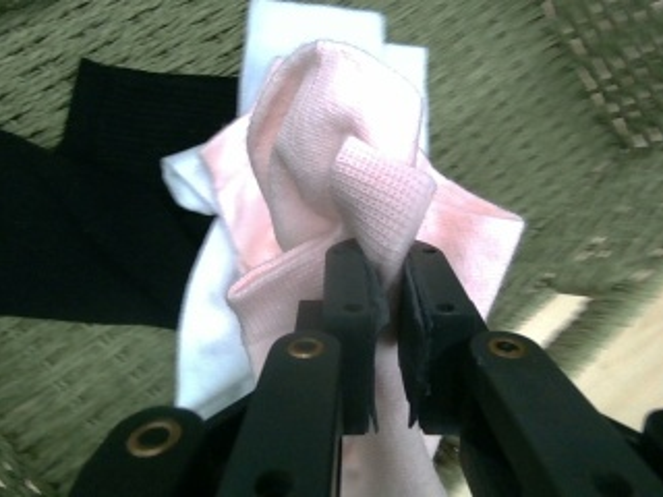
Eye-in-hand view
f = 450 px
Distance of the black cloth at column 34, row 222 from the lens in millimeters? 194
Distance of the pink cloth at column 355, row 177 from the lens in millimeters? 86
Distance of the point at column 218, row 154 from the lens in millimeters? 196
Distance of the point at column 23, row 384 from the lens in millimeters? 203
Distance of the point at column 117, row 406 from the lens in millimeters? 212
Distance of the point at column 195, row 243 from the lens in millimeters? 210
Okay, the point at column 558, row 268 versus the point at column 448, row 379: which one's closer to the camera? point at column 448, row 379
